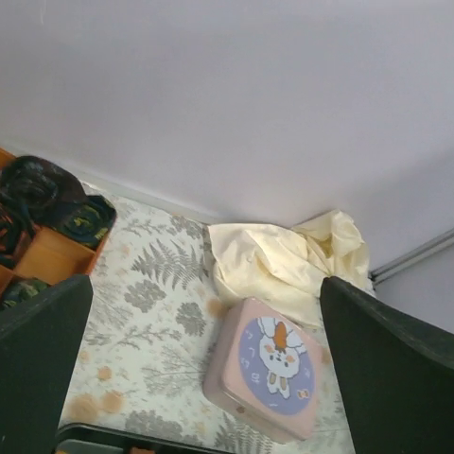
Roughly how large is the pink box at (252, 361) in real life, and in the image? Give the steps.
Physical size: about 19.5 cm
Edges: (218, 340), (316, 401)
Size in the image = sqrt((316 - 218)^2 + (401 - 340)^2) = 115 px
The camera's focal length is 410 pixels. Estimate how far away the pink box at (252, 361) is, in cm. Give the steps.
Depth = focal length * physical size / size in the image = 410 * 19.5 / 115 = 69.5 cm
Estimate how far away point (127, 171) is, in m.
0.744
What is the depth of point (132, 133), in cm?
67.3
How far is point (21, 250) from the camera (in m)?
0.521
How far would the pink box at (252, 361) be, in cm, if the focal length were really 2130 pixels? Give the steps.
Depth = focal length * physical size / size in the image = 2130 * 19.5 / 115 = 361.2 cm
